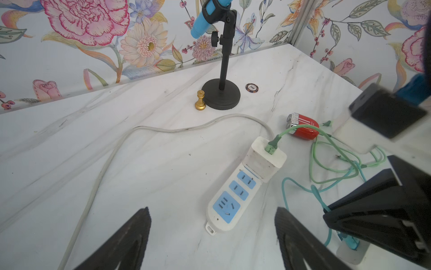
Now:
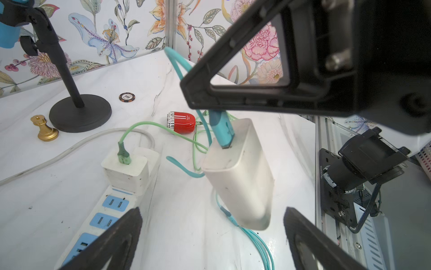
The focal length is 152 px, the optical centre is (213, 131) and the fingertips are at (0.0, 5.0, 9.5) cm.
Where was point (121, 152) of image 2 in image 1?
[273, 143]
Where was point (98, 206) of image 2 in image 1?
[234, 176]
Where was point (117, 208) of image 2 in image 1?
[247, 184]
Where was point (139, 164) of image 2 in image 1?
[280, 158]
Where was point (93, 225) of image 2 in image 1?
[231, 188]
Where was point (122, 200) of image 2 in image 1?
[250, 179]
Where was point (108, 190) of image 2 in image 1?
[240, 166]
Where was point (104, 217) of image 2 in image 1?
[238, 186]
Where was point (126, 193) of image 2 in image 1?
[254, 175]
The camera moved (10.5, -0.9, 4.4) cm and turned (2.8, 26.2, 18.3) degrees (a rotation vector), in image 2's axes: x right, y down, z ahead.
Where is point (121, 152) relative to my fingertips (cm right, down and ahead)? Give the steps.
Same point in image 1: (273, 143)
Lens distortion: small
Without the rotation = (273, 143) rotated by (-2.8, -26.2, -18.3) degrees = (204, 142)
Disparity in x = 204 - 121 = 83 px
Pixels from centre = 204 - 213 = -9 px
Depth = (focal length * move right - pixels from centre * move ahead) / disparity = (152 * 10.5 - (-9) * 4.4) / 83 = (1596 - (-39.6)) / 83 = 1635.6 / 83 = 19.7 cm
Right of the camera: about -12.0 cm
Down from the camera: about 2.6 cm
From the fingertips = (right, down, depth) - fingertips = (-12.0, 2.6, 19.7) - (0.0, 5.0, 9.5) = (-12.0, -2.4, 10.2) cm
Between the fingers? no
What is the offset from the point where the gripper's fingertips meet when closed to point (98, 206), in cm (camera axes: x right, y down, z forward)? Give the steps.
Same point in image 1: (234, 176)
Lens distortion: small
Without the rotation = (234, 176) rotated by (-2.8, -26.2, -18.3) degrees = (179, 187)
Disparity in x = 179 - 98 = 81 px
Pixels from centre = 179 - 213 = -34 px
Depth = (focal length * move right - pixels from centre * move ahead) / disparity = (152 * 10.5 - (-34) * 4.4) / 81 = (1596 - (-149.6)) / 81 = 1745.6 / 81 = 21.6 cm
Right of the camera: about -16.4 cm
Down from the camera: about 10.1 cm
From the fingertips = (right, down, depth) - fingertips = (-16.4, 10.1, 21.6) - (0.0, 5.0, 9.5) = (-16.4, 5.1, 12.1) cm
Between the fingers? no
